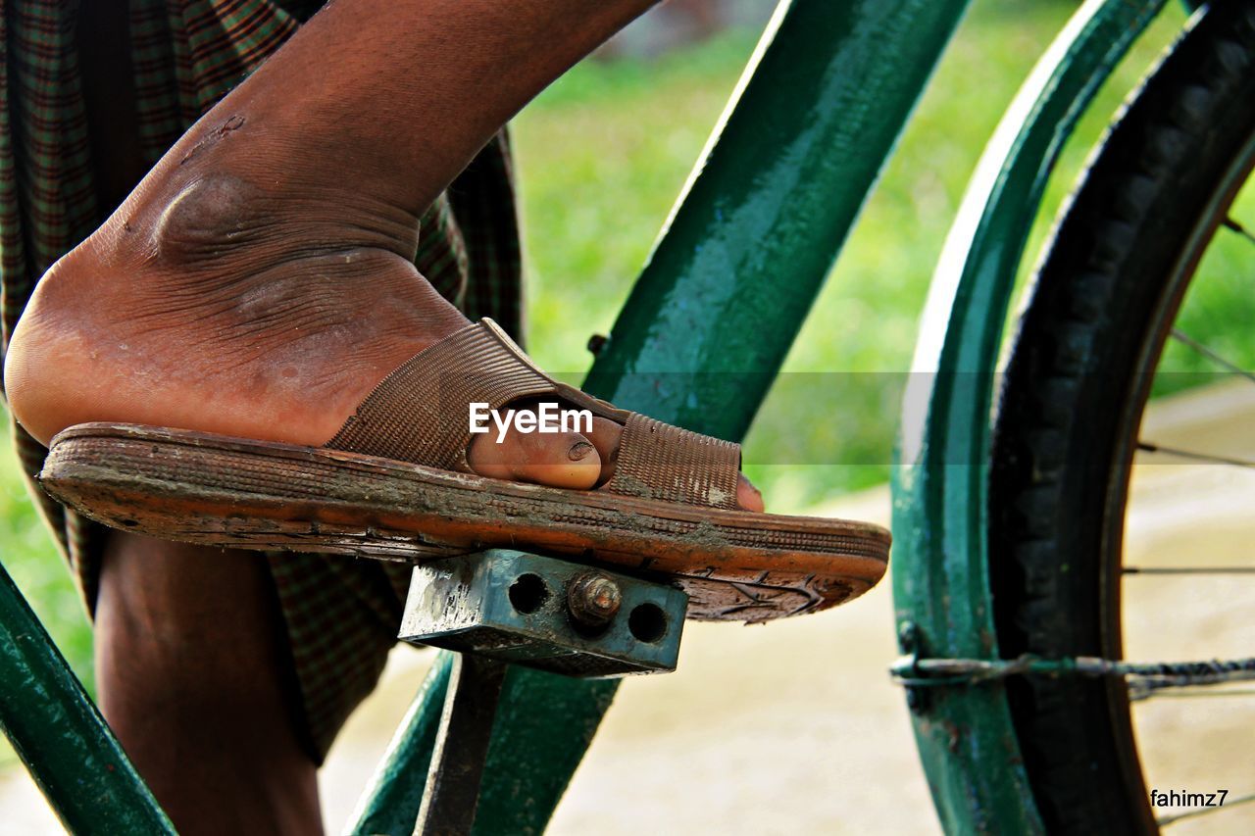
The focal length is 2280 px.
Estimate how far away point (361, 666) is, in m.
0.962
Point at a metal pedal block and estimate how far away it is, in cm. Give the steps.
Position in the image: (546, 614)
Opposite edges: (411, 597), (679, 631)
Span in pixels = sqrt((679 - 411)**2 + (631 - 597)**2) = 270 px
Actual span ~ 8.7 cm
Distance from the camera = focal length * actual span / span in pixels = 2280 * 8.7 / 270 = 73.5 cm
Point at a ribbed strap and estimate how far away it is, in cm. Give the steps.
Position in the image: (503, 379)
Opposite edges: (376, 387), (737, 469)
Span in pixels = sqrt((737 - 376)**2 + (469 - 387)**2) = 370 px
Actual span ~ 12.1 cm
Distance from the camera = focal length * actual span / span in pixels = 2280 * 12.1 / 370 = 74.6 cm
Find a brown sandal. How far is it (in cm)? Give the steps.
Position in the image: (461, 508)
Opposite edges: (53, 445), (887, 539)
Span in pixels = sqrt((887 - 53)**2 + (539 - 445)**2) = 839 px
Actual span ~ 26.9 cm
Distance from the camera = focal length * actual span / span in pixels = 2280 * 26.9 / 839 = 73.1 cm
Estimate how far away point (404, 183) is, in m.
0.765
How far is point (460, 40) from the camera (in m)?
0.757
